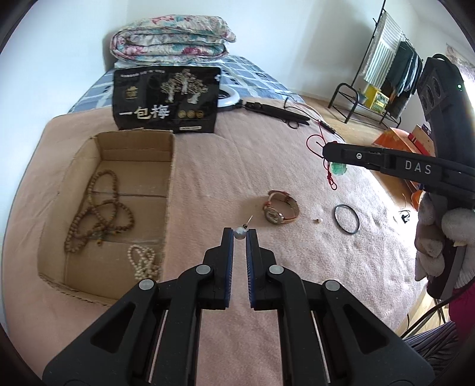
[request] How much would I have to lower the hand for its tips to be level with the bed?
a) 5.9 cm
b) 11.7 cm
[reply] b
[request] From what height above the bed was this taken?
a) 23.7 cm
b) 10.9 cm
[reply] a
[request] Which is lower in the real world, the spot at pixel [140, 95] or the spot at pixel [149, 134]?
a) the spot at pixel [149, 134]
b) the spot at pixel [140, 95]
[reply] a
